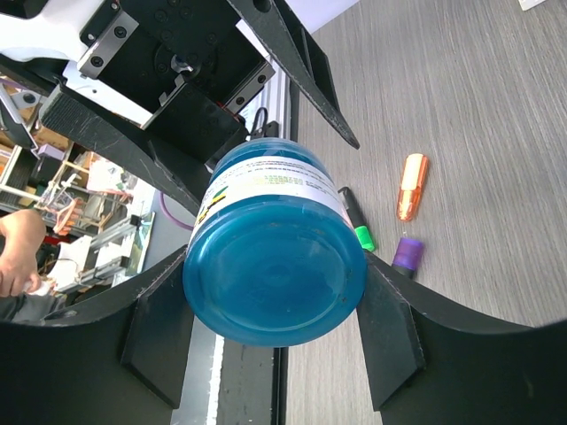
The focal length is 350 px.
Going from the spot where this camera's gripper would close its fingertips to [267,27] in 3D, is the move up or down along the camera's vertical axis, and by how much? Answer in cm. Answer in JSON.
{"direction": "up", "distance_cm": 10.4}

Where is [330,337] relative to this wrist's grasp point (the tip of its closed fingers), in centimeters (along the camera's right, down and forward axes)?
(5.9, 13.8, 28.0)

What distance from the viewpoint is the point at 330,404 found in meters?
0.397

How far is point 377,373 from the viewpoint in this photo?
107mm

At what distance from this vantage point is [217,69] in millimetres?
218

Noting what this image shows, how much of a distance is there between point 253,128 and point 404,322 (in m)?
0.645

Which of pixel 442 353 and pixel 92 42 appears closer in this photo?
pixel 442 353

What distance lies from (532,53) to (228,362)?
56.2 centimetres

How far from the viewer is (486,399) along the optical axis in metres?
0.055

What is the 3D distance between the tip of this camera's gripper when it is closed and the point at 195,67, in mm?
120

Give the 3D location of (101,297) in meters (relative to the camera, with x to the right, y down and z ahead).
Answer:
(-0.047, 0.022, 0.088)

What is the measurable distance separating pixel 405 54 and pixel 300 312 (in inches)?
19.75

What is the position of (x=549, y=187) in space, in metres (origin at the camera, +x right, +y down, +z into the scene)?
(0.253, -0.024, 0.328)

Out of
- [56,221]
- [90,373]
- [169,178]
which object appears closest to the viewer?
[90,373]

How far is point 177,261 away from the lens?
118mm

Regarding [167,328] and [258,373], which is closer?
[167,328]

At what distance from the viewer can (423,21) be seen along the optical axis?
50.7cm

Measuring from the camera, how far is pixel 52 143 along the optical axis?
3.562m

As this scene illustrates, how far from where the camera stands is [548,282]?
0.994 feet

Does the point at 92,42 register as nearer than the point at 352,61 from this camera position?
Yes

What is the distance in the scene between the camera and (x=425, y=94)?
0.461 metres

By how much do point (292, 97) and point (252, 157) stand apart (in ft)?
1.823

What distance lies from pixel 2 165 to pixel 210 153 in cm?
426.6

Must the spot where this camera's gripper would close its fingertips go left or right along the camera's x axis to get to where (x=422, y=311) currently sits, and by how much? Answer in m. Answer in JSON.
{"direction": "right", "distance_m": 0.034}

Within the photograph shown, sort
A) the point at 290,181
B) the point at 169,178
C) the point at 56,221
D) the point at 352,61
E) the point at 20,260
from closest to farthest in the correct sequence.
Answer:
the point at 290,181, the point at 169,178, the point at 352,61, the point at 20,260, the point at 56,221

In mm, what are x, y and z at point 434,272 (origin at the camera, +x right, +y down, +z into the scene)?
(161, 65, 372)

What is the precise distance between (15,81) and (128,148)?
40.3 centimetres
